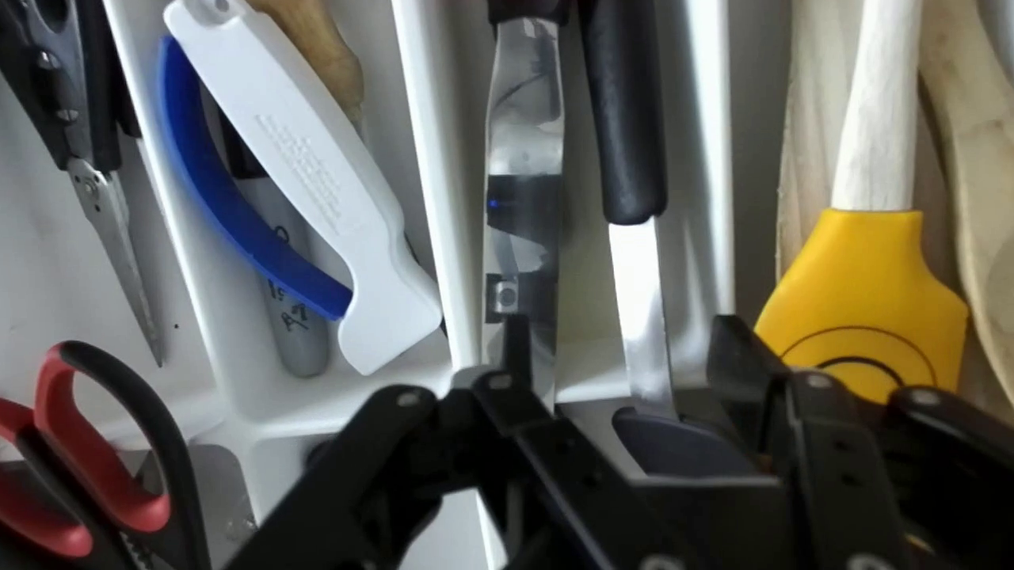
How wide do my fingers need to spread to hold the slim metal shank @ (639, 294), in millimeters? 15 mm.
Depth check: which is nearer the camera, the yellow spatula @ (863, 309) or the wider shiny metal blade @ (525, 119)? The yellow spatula.
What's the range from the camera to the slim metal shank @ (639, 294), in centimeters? 20.5 cm.
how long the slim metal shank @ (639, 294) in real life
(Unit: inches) 2.4 in.
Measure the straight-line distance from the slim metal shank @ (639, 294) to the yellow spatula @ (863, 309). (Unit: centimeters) 6.8 cm.
